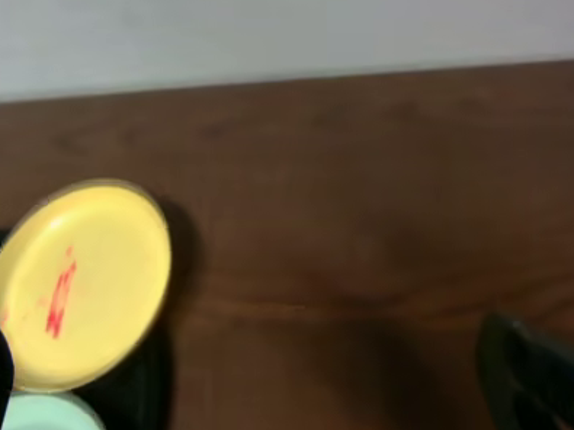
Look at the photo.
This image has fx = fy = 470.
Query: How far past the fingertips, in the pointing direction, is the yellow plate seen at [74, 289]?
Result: 27.4 centimeters
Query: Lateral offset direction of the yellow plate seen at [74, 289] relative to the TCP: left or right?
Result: left
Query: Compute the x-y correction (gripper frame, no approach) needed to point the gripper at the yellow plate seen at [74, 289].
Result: left by 14.2 centimeters, down by 19.1 centimeters
